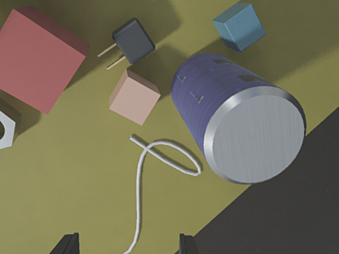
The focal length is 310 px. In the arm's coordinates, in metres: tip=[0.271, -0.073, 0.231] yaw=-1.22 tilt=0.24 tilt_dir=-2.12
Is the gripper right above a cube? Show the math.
Cube: pixel (133, 97)
Going straight down, the gripper lands at: (119, 98)
Gap right in the image ≈ 0.012 m
Gap up in the image ≈ 0.001 m
Image right, in the arm's axes = (cos(yaw), sin(yaw)) = (cos(-1.22), sin(-1.22)) = (0.344, -0.939)
Image up, in the arm's axes = (-sin(yaw), cos(yaw)) = (0.939, 0.344)
Move = gap right * image right + gap up * image up = 0.012 * (0.344, -0.939) + 0.001 * (0.939, 0.344) = (0.005, -0.011) m
Goal = tip + move = (0.271, -0.073) + (0.005, -0.011) = (0.276, -0.084) m
Distance to move = sqrt(0.005^2 + (-0.011)^2) = 0.012 m
Lined up (within 0.02 m)? 0.012 < 0.02, so yes
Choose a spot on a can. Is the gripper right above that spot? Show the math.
Can: pixel (237, 118)
Going straight down, the gripper lands at: (119, 98)
Gap right in the image ≈ 0.065 m
Gap up in the image ≈ 0.016 m (as if seen from straight overhead; perspective puts the point's pixel below the landing spot)
Image right, in the arm's axes = (cos(yaw), sin(yaw)) = (cos(-1.22), sin(-1.22)) = (0.344, -0.939)
Image up, in the arm's axes = (-sin(yaw), cos(yaw)) = (0.939, 0.344)
Move = gap right * image right + gap up * image up = 0.065 * (0.344, -0.939) + 0.016 * (0.939, 0.344) = (0.037, -0.056) m
Goal = tip + move = (0.271, -0.073) + (0.037, -0.056) = (0.308, -0.129) m
Distance to move = sqrt(0.037^2 + (-0.056)^2) = 0.067 m
Lined up (within 0.02 m)? 0.067 >= 0.02, so no
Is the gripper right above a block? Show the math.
Block: pixel (38, 57)
Going straight down, the gripper lands at: (119, 98)
Gap right in the image ≈ -0.054 m
Gap up in the image ≈ 0.038 m
Image right, in the arm's axes = (cos(yaw), sin(yaw)) = (cos(-1.22), sin(-1.22)) = (0.344, -0.939)
Image up, in the arm's axes = (-sin(yaw), cos(yaw)) = (0.939, 0.344)
Move = gap right * image right + gap up * image up = -0.054 * (0.344, -0.939) + 0.038 * (0.939, 0.344) = (0.017, 0.064) m
Goal = tip + move = (0.271, -0.073) + (0.017, 0.064) = (0.288, -0.009) m
Distance to move = sqrt(0.017^2 + 0.064^2) = 0.066 m
Lined up (within 0.02 m)? 0.066 >= 0.02, so no
